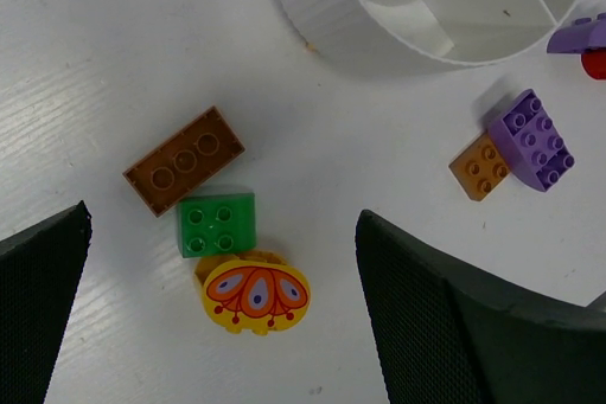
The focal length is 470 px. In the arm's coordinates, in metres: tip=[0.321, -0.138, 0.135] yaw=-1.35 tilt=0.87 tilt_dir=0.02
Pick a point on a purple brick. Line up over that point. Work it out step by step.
Purple brick: pixel (528, 141)
Going straight down, the gripper lands at: (179, 185)
Error right in the image ≈ 0.224 m
Error up in the image ≈ 0.029 m
Image right, in the arm's axes = (cos(yaw), sin(yaw)) = (cos(-1.35), sin(-1.35)) = (0.219, -0.976)
Image up, in the arm's axes = (-sin(yaw), cos(yaw)) = (0.976, 0.219)
Move = error right × image right + error up × image up = 0.224 × (0.219, -0.976) + 0.029 × (0.976, 0.219) = (0.077, -0.212) m
New position = tip + move = (0.321, -0.138) + (0.077, -0.212) = (0.398, -0.350) m
Distance to move = √(0.077² + (-0.212)²) = 0.226 m
Already lined up (within 0.02 m)? 0.226 ≥ 0.02, so no
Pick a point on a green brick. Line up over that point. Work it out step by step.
Green brick: pixel (217, 224)
Going straight down, the gripper lands at: (179, 185)
Error right in the image ≈ 0.020 m
Error up in the image ≈ -0.022 m
Image right, in the arm's axes = (cos(yaw), sin(yaw)) = (cos(-1.35), sin(-1.35)) = (0.219, -0.976)
Image up, in the arm's axes = (-sin(yaw), cos(yaw)) = (0.976, 0.219)
Move = error right × image right + error up × image up = 0.020 × (0.219, -0.976) + (-0.022) × (0.976, 0.219) = (-0.017, -0.024) m
New position = tip + move = (0.321, -0.138) + (-0.017, -0.024) = (0.304, -0.162) m
Distance to move = √((-0.017)² + (-0.024)²) = 0.029 m
Already lined up (within 0.02 m)? 0.029 ≥ 0.02, so no
